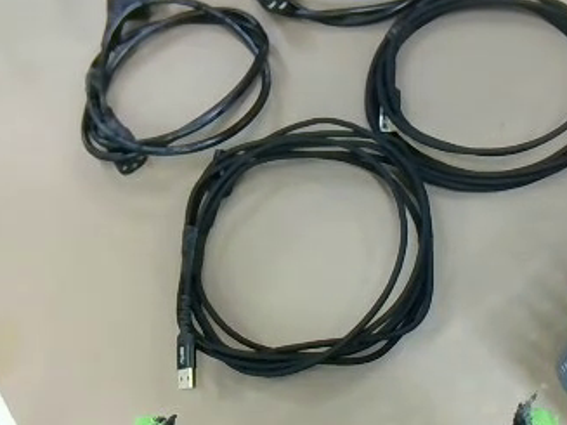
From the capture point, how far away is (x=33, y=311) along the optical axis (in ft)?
1.444

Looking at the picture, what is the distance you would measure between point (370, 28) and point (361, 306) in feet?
0.694

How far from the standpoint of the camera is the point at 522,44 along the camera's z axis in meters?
0.417

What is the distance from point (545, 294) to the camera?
0.349 m

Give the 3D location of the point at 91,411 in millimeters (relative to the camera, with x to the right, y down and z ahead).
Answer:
(-133, 133, 398)

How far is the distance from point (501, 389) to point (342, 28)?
0.285 meters

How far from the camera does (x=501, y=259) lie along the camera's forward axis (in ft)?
1.195

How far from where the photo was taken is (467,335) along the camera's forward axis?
0.353 m

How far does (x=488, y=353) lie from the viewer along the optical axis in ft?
1.134

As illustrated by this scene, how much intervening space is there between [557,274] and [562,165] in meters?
0.071

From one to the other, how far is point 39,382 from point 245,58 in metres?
0.285

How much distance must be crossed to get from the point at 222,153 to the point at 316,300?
0.122 metres

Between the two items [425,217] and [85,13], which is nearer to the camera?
[425,217]

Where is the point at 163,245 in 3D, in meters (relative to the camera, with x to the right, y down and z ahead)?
(-0.083, 0.022, 0.430)

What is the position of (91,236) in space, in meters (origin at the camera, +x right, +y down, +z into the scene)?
(-0.143, 0.017, 0.450)

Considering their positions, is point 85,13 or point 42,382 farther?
point 85,13

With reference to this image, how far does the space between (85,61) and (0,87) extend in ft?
0.314

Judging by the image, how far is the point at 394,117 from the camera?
40.6 cm

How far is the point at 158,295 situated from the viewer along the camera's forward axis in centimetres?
41.7

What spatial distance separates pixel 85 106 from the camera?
50.0 centimetres

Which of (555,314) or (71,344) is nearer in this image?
(555,314)

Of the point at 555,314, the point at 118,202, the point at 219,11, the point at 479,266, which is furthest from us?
the point at 219,11

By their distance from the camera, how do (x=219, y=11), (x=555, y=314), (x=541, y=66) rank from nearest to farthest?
(x=555, y=314)
(x=541, y=66)
(x=219, y=11)
